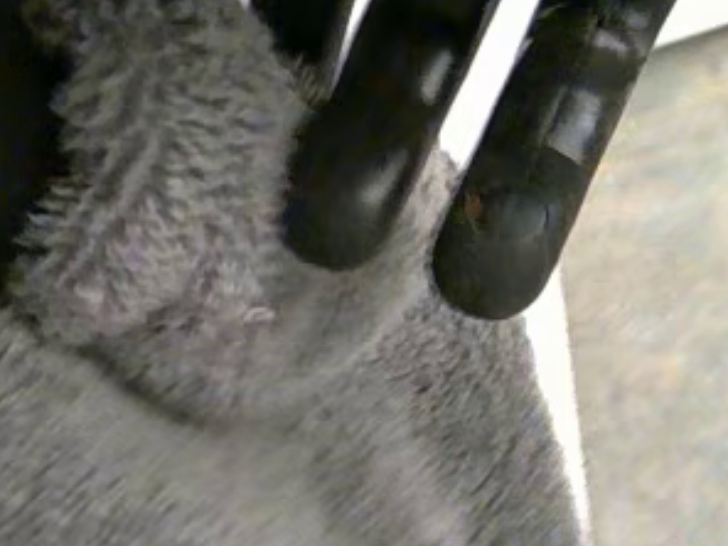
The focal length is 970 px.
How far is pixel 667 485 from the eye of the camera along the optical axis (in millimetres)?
659

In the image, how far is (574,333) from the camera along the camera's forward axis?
0.74 metres

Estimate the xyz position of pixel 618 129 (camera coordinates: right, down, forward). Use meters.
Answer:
(0.198, -0.114, 0.820)

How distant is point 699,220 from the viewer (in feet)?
2.46

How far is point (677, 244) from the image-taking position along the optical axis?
29.40 inches

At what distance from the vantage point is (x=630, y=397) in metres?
0.70

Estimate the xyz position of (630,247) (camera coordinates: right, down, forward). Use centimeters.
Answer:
(19.3, -1.9, 76.1)

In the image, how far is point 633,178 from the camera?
79.2 cm

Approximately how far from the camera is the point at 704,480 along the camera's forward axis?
651mm

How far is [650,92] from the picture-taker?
82.7 cm

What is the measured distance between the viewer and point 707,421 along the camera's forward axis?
67.0 cm
